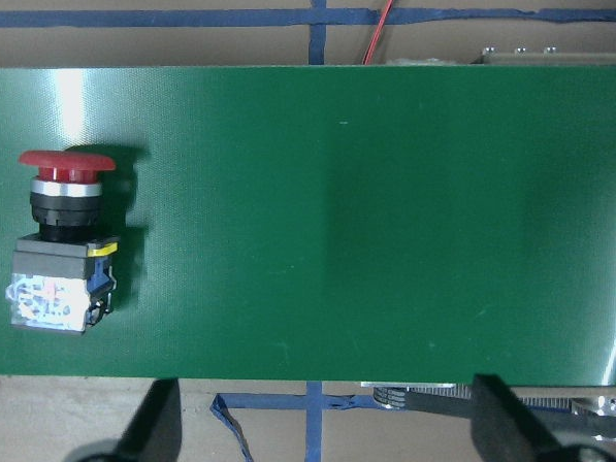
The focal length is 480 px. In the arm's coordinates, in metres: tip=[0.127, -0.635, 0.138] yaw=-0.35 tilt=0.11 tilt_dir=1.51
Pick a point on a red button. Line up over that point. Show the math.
Red button: pixel (59, 241)
Spot straight below the gripper: (317, 332)
Gap right in the picture: about -0.114 m
Gap up in the picture: about 0.048 m
Picture right, in the arm's axes = (cos(yaw), sin(yaw)) = (cos(-0.35), sin(-0.35)) = (0.939, -0.343)
Picture up, in the arm's axes = (-sin(yaw), cos(yaw)) = (0.343, 0.939)
Move = gap right * picture right + gap up * picture up = -0.114 * (0.939, -0.343) + 0.048 * (0.343, 0.939) = (-0.091, 0.084) m
Goal = tip + move = (0.127, -0.635) + (-0.091, 0.084) = (0.036, -0.551) m
Length of the move = sqrt((-0.091)^2 + 0.084^2) = 0.124 m
Already lined up (within 0.02 m)? 0.124 >= 0.02, so no
